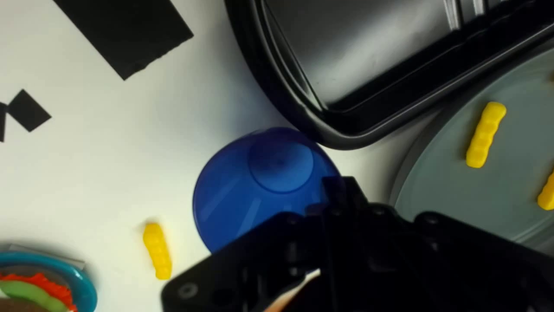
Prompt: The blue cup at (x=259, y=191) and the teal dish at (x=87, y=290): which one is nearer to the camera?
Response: The blue cup.

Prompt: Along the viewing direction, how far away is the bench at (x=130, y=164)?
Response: ~0.216 metres.

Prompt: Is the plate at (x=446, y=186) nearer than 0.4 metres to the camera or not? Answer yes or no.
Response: Yes.

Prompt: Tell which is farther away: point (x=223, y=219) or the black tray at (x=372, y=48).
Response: The black tray at (x=372, y=48).

